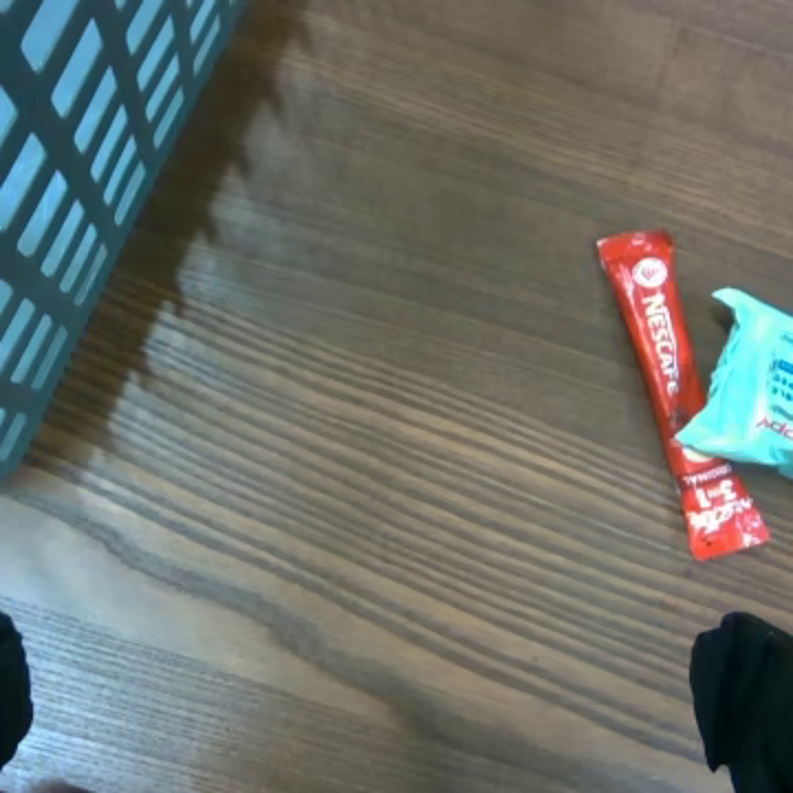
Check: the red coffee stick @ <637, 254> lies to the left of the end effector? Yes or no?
No
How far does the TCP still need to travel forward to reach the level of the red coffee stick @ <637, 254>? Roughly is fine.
10 in
